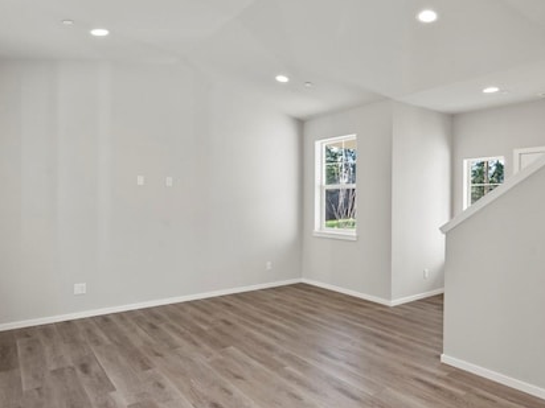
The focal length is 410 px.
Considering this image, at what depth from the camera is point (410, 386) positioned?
2763mm

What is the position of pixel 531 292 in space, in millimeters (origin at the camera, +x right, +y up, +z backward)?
(1691, -581, -2670)

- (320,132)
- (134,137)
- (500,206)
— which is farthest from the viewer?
(320,132)

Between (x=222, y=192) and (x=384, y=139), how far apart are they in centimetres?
216

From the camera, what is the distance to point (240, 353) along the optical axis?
133 inches

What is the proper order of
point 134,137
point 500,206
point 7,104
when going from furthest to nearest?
point 134,137, point 7,104, point 500,206

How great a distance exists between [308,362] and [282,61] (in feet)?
9.53

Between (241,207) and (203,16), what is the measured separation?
277 cm

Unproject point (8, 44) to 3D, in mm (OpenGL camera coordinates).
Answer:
(-2290, 1388, -3583)

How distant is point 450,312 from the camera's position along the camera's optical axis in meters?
3.15

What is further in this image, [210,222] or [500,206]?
[210,222]

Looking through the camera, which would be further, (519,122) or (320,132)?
(320,132)

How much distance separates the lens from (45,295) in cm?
422

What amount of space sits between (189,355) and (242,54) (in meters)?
2.90

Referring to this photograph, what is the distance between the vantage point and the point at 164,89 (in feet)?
16.1

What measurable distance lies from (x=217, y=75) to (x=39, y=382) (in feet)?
12.1

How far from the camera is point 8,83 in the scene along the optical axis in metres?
4.00

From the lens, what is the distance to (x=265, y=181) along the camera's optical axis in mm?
5842

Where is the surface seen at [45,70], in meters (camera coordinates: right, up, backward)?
(-2.29, 1.35, -4.17)

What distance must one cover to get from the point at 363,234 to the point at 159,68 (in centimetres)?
321

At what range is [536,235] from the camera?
2648 millimetres

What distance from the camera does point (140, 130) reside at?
4.76 m

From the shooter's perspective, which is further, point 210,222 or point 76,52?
point 210,222
